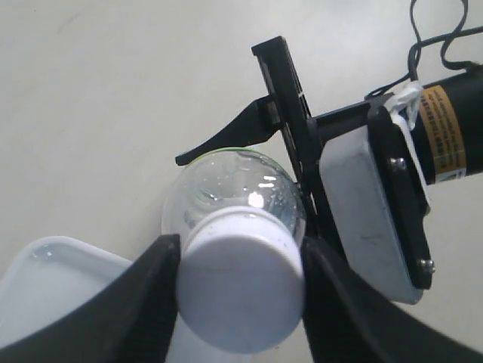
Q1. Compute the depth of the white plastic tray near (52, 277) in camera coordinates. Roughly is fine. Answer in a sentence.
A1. Relative to the camera, the white plastic tray near (52, 277) sits at a depth of 28 cm.

